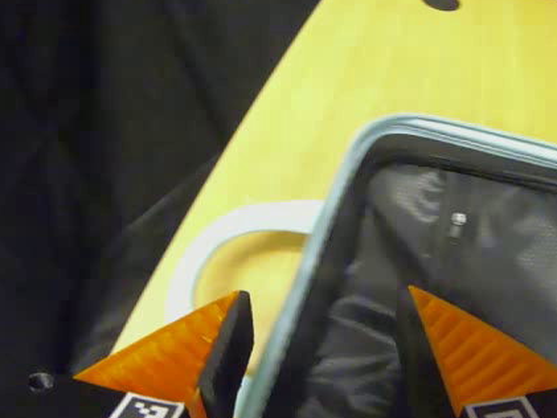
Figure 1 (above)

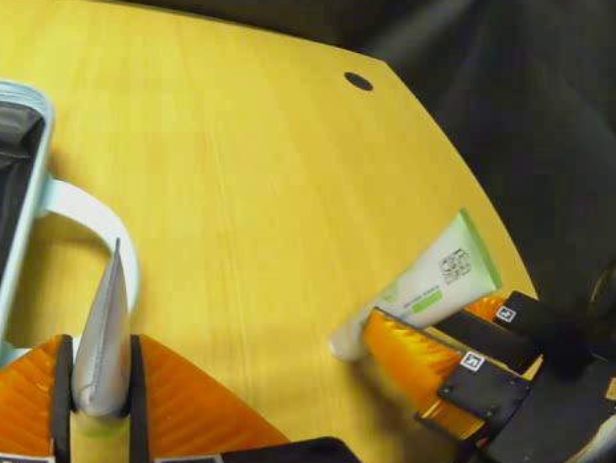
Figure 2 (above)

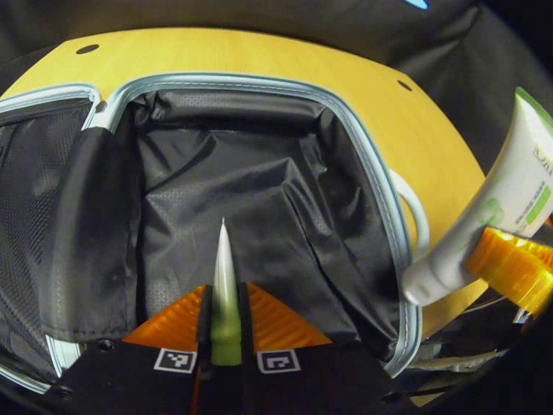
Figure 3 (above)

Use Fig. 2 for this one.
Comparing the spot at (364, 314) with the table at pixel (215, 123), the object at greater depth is the table at pixel (215, 123).
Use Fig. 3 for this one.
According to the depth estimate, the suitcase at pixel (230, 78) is 179 mm from the camera.
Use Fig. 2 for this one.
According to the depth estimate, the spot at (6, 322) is 160 mm from the camera.
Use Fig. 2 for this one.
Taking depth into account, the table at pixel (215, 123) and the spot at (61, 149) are 173 mm apart.
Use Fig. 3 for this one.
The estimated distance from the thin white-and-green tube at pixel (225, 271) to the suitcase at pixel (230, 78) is 185 mm.
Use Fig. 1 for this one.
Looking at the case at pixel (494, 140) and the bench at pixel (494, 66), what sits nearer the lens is the case.
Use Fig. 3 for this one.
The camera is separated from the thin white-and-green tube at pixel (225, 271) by 150 mm.
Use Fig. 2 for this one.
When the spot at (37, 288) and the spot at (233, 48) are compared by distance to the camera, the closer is the spot at (37, 288).
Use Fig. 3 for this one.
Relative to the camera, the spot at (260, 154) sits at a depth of 230 mm.
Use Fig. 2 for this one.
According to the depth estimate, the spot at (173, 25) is 551 mm from the camera.
